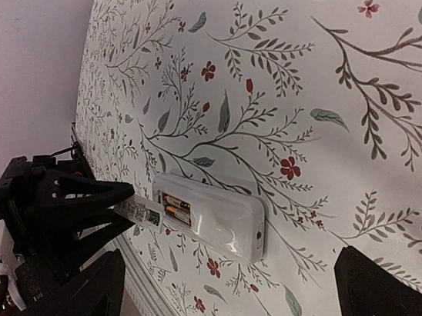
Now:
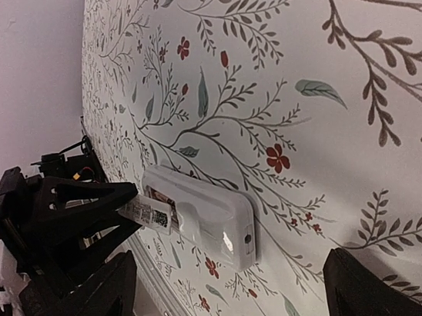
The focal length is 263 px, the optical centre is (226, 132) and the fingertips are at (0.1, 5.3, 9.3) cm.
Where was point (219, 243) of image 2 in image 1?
[233, 238]
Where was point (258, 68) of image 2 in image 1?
[280, 96]
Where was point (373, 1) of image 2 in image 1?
[375, 57]
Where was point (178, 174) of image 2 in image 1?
[190, 181]
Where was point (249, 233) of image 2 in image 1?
[260, 230]
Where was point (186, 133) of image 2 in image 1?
[203, 145]
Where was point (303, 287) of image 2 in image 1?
[304, 277]
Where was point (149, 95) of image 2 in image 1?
[165, 109]
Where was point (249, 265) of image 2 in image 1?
[255, 261]
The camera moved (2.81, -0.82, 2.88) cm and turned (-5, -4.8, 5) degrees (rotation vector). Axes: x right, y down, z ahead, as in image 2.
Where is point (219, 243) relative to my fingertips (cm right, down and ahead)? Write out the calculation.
Same point in image 1: (233, 238)
Lens distortion: small
With the camera's turn undone = (233, 238) rotated by (5, 4.8, -5) degrees = (263, 211)
Shift in x = 263 - 219 = 44 px
Pixels from centre = 263 - 226 = 37 px
Depth = (focal length × move right - pixels from centre × move ahead) / shift = (263 × 2.81 - 37 × 2.88) / 44 = (739.03 - 106.56) / 44 = 632.47 / 44 = 14.4 cm
Right of the camera ≈ -0.4 cm
Down from the camera ≈ 6.5 cm
Offset = (right, down, depth) - fingertips = (-0.4, 6.5, 14.4) - (0.1, 5.3, 9.3) = (-0.5, 1.2, 5.1) cm
Between the fingers? no
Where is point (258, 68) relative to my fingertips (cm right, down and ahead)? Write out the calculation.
Same point in image 1: (280, 96)
Lens distortion: small
With the camera's turn undone = (280, 96) rotated by (5, 4.8, -5) degrees = (300, 66)
Shift in x = 300 - 258 = 42 px
Pixels from centre = 300 - 226 = 74 px
Depth = (focal length × move right - pixels from centre × move ahead) / shift = (263 × 2.81 - 74 × 2.88) / 42 = (739.03 - 213.12) / 42 = 525.91 / 42 = 12.5 cm
Right of the camera = (x - centre x) × depth / focal length = (258 - 226) × 12.5 / 263 = 1.5 cm
Down from the camera = (y - centre y) × depth / focal length = (68 - 132) × 12.5 / 263 = -3.0 cm
Offset = (right, down, depth) - fingertips = (1.5, -3.0, 12.5) - (0.1, 5.3, 9.3) = (1.4, -8.3, 3.2) cm
Between the fingers? no
